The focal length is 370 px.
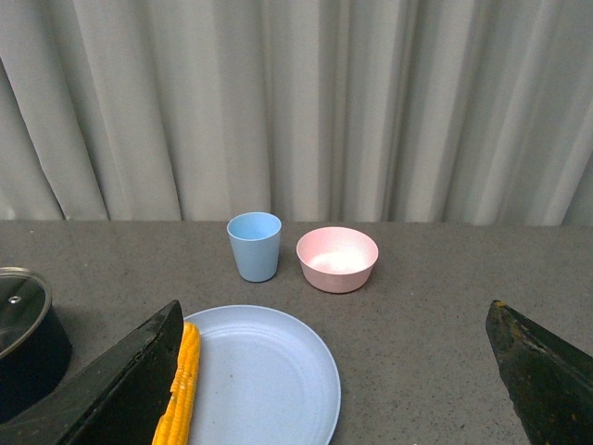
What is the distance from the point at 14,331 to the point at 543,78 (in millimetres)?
823

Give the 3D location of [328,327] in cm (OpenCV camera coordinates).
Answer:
(4.0, 12.8, 47.0)

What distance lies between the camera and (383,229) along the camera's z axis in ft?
2.25

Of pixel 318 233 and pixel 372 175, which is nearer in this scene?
pixel 318 233

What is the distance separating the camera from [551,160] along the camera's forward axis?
65.4cm

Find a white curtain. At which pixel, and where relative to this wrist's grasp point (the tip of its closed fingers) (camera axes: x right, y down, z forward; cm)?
[296,103], offset (-0.8, -22.7, 50.8)

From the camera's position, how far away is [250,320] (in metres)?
0.46

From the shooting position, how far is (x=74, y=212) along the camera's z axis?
0.70 meters

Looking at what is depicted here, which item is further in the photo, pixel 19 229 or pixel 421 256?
pixel 19 229

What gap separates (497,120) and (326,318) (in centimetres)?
44.6

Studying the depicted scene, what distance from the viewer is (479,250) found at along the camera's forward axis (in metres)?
0.62

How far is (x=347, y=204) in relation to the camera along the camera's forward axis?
2.398 feet

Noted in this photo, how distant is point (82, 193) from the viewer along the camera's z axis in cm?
67.5

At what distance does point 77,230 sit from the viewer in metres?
0.68

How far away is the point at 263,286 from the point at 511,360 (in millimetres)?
467

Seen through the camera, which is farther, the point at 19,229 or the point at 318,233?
the point at 19,229

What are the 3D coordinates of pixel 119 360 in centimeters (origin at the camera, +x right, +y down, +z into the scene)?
(-3.6, 2.7, 7.4)

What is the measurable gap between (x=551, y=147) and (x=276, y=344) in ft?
1.93
